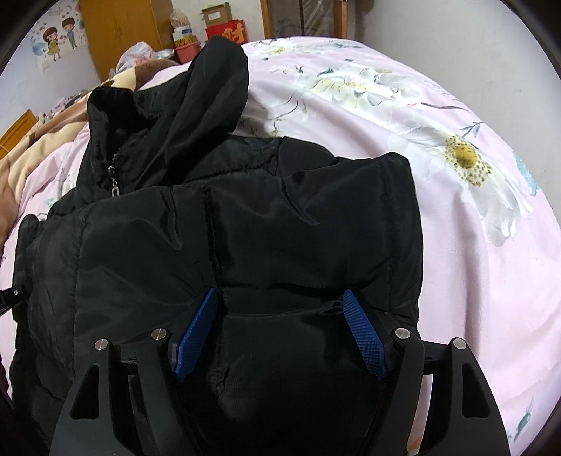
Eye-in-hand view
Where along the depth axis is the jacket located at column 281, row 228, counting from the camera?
10.4 centimeters
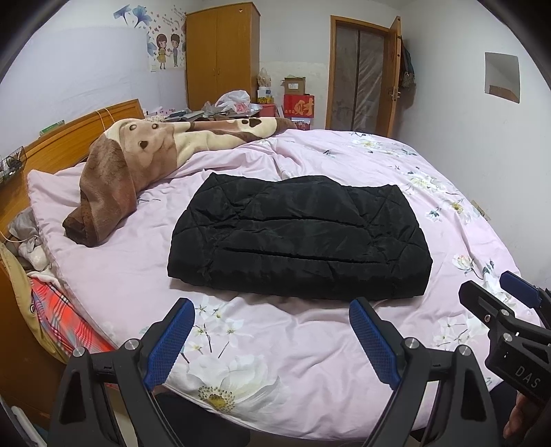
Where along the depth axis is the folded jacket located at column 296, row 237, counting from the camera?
36.2 centimeters
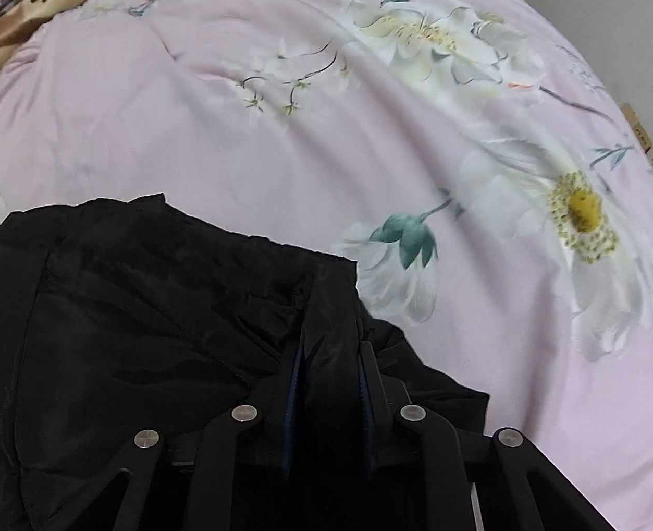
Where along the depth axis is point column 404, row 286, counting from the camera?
15.6 centimeters
